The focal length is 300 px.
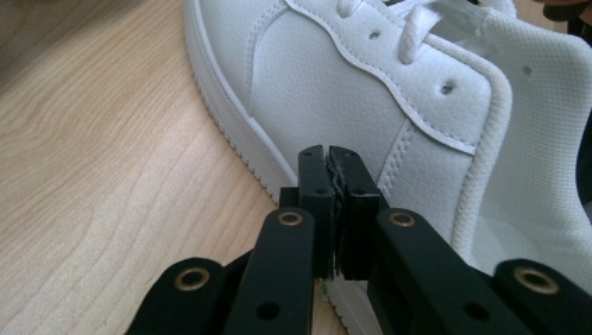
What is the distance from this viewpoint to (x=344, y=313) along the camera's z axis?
127mm

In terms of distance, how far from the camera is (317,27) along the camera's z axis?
0.103 metres

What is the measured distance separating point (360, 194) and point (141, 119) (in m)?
0.119

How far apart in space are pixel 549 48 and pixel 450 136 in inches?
1.54

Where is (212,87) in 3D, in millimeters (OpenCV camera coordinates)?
(-35, -35, 131)

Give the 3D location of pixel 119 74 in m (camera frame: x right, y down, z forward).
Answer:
(-0.089, -0.047, 0.152)

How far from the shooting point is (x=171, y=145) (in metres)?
0.147

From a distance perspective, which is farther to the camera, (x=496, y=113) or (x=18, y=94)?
(x=18, y=94)

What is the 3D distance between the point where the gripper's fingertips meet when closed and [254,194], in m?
0.051

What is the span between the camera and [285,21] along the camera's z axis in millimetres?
109

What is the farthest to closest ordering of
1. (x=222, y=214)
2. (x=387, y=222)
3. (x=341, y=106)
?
(x=222, y=214), (x=341, y=106), (x=387, y=222)

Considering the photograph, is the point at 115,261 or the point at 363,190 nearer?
the point at 363,190

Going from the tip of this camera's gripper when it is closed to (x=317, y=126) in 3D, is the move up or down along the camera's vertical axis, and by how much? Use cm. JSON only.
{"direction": "up", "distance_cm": 2.0}

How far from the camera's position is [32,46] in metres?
0.144

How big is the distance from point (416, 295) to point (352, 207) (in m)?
0.028

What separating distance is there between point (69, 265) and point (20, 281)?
1.5 centimetres

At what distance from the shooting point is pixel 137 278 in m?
0.122

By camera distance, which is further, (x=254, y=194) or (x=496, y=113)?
(x=254, y=194)

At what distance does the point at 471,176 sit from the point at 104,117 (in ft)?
0.502

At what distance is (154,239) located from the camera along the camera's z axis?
13.0cm

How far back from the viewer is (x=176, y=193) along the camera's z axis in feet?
0.459

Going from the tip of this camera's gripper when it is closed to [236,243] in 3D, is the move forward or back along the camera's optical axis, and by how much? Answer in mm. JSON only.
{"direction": "forward", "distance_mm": 28}

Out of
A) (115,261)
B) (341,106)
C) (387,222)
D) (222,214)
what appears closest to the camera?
(387,222)

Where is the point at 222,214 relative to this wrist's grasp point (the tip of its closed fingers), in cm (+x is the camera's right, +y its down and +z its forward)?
(-4.5, 1.6, 3.1)

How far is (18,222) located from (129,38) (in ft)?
0.339

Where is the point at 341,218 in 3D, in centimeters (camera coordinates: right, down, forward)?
(1.3, 1.4, 8.3)

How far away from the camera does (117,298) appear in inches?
4.64
